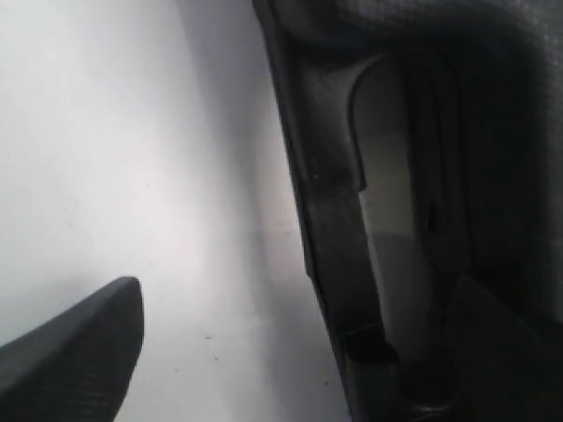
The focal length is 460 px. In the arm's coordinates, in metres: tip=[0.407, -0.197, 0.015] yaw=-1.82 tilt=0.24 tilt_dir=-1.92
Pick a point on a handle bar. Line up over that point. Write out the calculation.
Handle bar: pixel (327, 225)
Going straight down, the gripper lands at: (277, 261)
Error right in the picture ≈ 0.005 m
Error up in the picture ≈ 0.027 m
Picture right, in the arm's axes = (cos(yaw), sin(yaw)) = (cos(-1.82), sin(-1.82)) = (-0.247, -0.969)
Picture up, in the arm's axes = (-sin(yaw), cos(yaw)) = (0.969, -0.247)
Move = error right × picture right + error up × picture up = 0.005 × (-0.247, -0.969) + 0.027 × (0.969, -0.247) = (0.025, -0.012) m
Goal = tip + move = (0.407, -0.197) + (0.025, -0.012) = (0.432, -0.209) m
Length of the move = √(0.025² + (-0.012)²) = 0.028 m
Lined up to begin with (within 0.02 m)? 0.028 ≥ 0.02, so no
